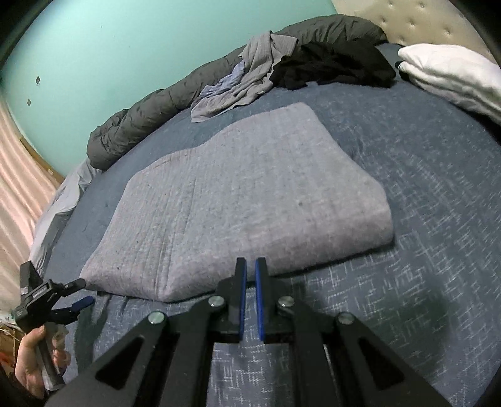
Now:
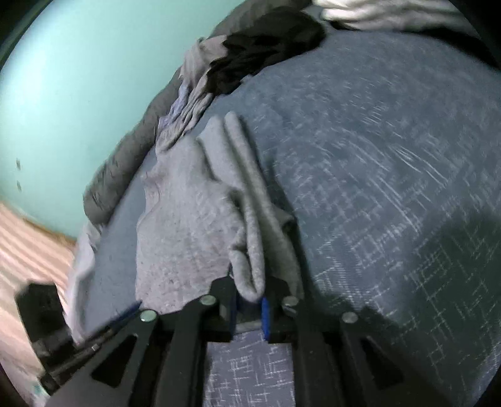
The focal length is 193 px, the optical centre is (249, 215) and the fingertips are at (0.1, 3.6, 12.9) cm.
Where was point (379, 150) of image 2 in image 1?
[437, 175]
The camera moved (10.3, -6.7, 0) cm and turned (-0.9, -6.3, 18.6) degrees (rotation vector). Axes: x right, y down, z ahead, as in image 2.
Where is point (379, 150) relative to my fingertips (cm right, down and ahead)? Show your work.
Same point in image 1: (437, 175)
Lens distortion: too large to triangulate
Depth ≈ 11.6 cm
Right of the camera ≈ 9.8 cm
Down from the camera ≈ -4.9 cm
Offset = (right, down, depth) − fingertips = (9.8, -4.9, 11.6) − (0.1, 3.6, 12.9) = (9.7, -8.5, -1.3) cm
If I closed now, would that point be between the fingertips? no
